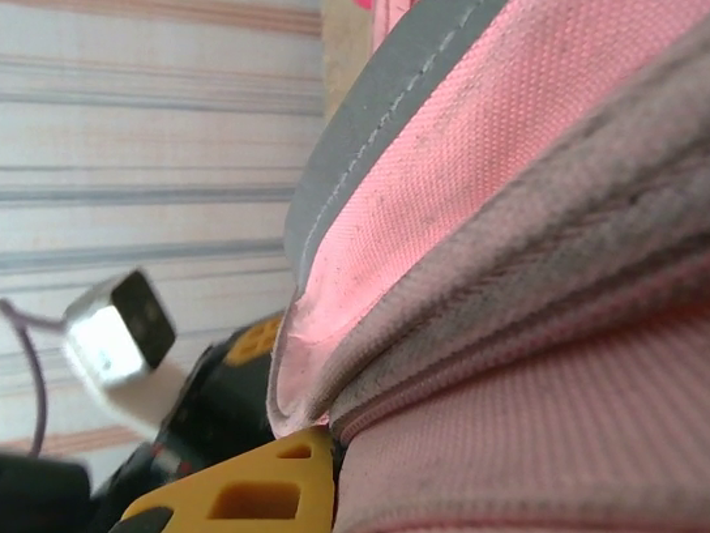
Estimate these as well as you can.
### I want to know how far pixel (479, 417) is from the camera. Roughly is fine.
Close to 6 cm.

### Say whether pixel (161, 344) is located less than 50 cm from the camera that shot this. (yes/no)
yes

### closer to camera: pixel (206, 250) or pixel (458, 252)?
Pixel (458, 252) sits closer.

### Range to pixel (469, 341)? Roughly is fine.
I'd say 6 cm.

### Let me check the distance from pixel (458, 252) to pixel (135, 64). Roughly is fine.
65 cm

